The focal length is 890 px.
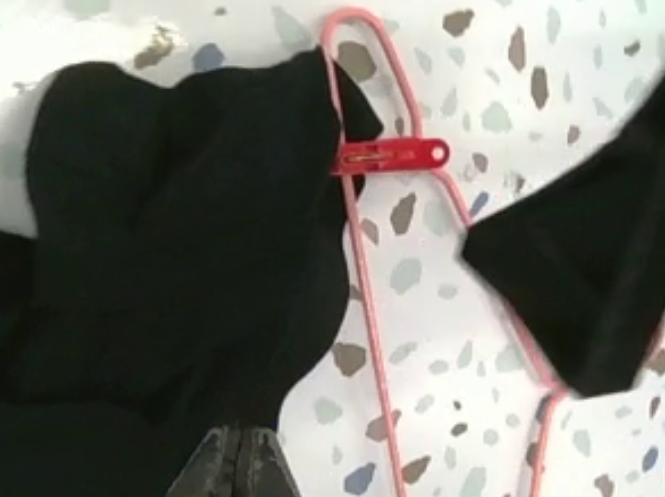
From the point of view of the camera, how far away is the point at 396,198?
0.401 metres

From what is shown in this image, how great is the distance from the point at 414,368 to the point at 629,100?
19.9cm

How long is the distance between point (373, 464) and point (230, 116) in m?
0.182

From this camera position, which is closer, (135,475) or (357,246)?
(135,475)

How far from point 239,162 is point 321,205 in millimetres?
58

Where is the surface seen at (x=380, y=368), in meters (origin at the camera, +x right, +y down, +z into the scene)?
(0.021, 0.054, 0.398)

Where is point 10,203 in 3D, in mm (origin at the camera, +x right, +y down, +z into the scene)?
(-112, -16, 303)

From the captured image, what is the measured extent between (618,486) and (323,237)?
0.264m

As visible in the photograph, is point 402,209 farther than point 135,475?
Yes

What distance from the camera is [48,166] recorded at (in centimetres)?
27.8

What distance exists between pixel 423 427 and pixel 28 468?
0.654ft

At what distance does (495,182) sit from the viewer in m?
0.436

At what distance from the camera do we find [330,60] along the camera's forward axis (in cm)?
36.3

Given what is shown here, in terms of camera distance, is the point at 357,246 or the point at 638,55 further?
the point at 638,55

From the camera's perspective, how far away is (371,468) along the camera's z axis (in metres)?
0.401

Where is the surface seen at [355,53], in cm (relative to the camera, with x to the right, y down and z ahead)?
(0.9, -8.3, 38.4)

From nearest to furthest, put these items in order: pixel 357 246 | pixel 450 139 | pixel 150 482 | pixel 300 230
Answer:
pixel 150 482, pixel 300 230, pixel 357 246, pixel 450 139

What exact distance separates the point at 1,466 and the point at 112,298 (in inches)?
2.51

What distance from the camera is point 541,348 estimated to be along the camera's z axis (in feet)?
0.818

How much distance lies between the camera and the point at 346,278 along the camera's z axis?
0.375 m

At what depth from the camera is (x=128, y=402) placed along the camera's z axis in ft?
0.982

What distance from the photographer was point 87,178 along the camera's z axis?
0.281 meters

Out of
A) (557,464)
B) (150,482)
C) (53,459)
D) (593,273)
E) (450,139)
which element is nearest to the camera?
(593,273)
